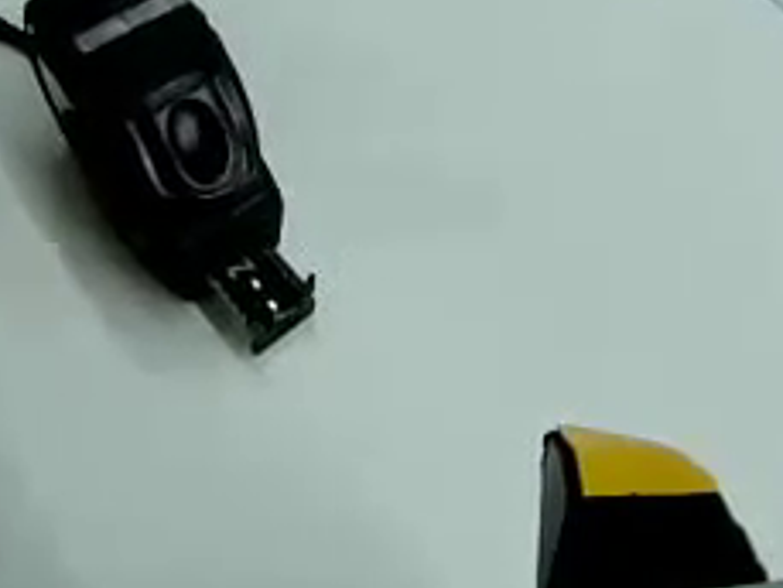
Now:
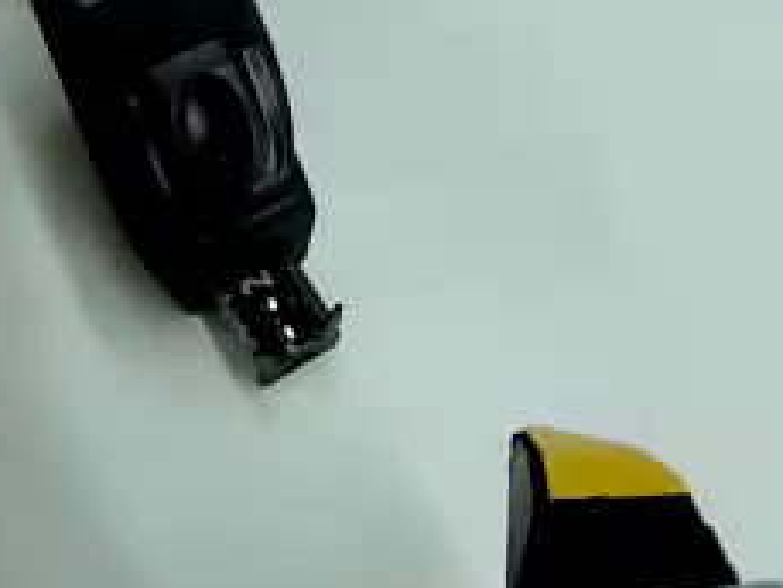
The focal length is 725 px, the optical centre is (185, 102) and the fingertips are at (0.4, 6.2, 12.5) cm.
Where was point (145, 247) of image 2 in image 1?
[141, 251]
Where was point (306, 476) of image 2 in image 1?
[293, 435]
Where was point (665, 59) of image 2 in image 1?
[578, 46]
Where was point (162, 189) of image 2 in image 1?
[160, 196]
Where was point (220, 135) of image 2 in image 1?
[205, 147]
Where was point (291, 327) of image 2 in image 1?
[274, 301]
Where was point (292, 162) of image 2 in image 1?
[260, 164]
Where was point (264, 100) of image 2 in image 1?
[235, 116]
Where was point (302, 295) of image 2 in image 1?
[280, 273]
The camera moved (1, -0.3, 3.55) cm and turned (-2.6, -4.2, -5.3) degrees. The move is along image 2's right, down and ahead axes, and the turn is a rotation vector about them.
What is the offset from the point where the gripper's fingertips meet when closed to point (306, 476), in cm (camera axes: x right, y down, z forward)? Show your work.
In image 1: (293, 435)
Lens distortion: too large to triangulate
Depth by eye ~ 15.7 cm
Right of the camera ~ 2.9 cm
Down from the camera ~ 9.1 cm
From the fingertips = (right, down, depth) - fingertips = (2.9, 9.1, 15.7) - (0.4, 6.2, 12.5) = (2.5, 2.9, 3.2) cm
If I closed now, would that point be between the fingertips? no
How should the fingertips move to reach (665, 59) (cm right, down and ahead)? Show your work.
In image 1: (578, 46)
Lens distortion: too large to triangulate
Depth by eye ~ 22.0 cm
Right of the camera ~ 17.3 cm
Down from the camera ~ -1.5 cm
From the fingertips = (right, down, depth) - fingertips = (17.3, -1.5, 22.0) - (0.4, 6.2, 12.5) = (16.9, -7.7, 9.5) cm
If I closed now, would that point be between the fingertips? no
